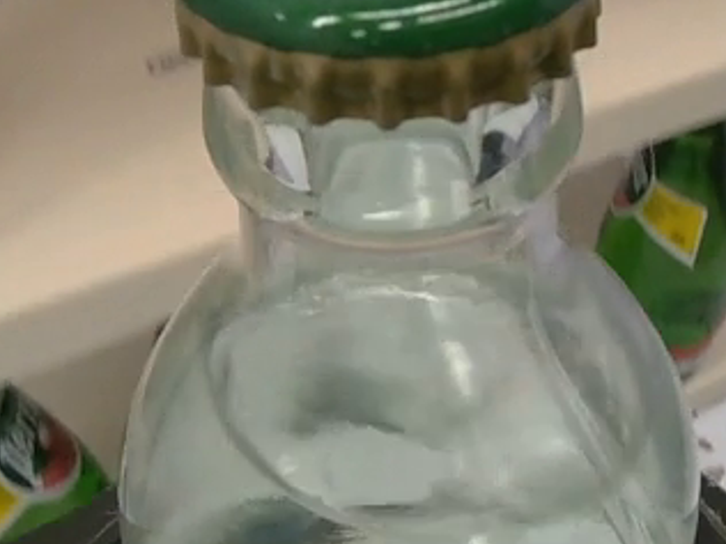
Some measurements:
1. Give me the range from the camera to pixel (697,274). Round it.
38 cm
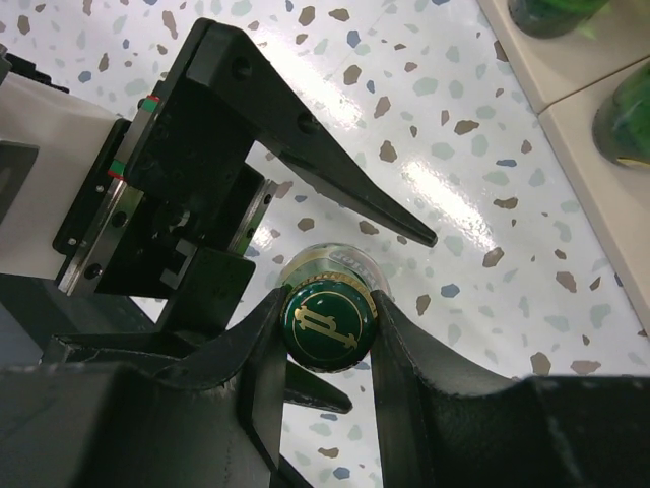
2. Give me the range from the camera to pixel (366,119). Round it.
36 cm
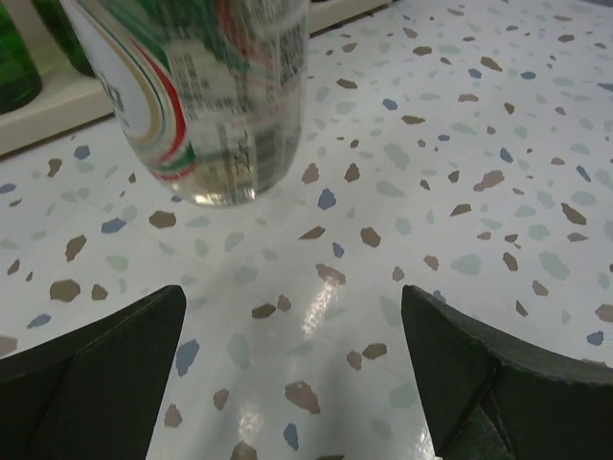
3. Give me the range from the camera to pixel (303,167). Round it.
28 cm
